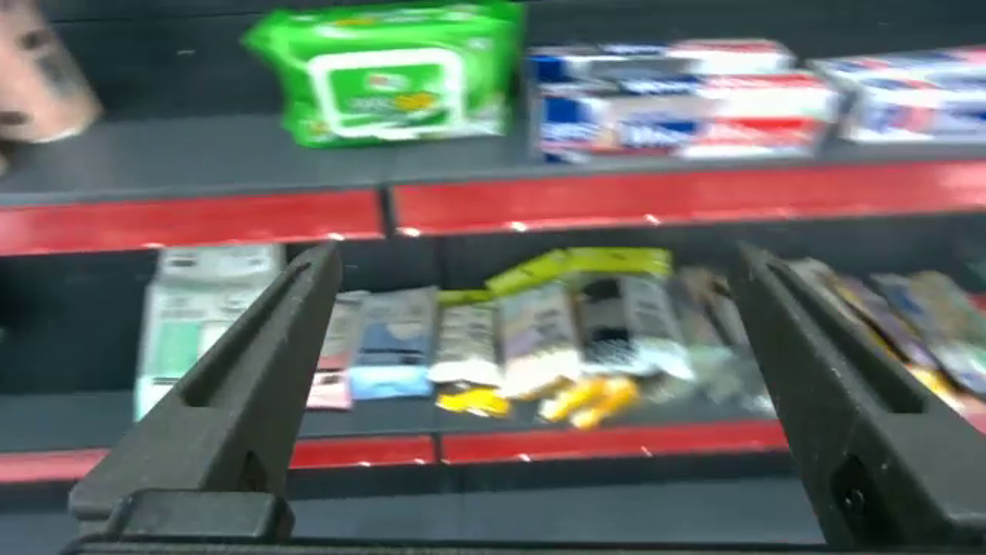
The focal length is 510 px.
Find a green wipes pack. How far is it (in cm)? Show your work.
Position in the image: (392, 70)
Opposite edges: (282, 80), (512, 65)
Apparent size = sqrt((512 - 282)**2 + (80 - 65)**2) = 230 px
Real size ~ 18.7 cm
Distance = focal length * real size / apparent size = 510 * 18.7 / 230 = 41.5 cm
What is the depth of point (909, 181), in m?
0.41
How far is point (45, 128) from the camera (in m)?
0.48
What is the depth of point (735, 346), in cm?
70.5
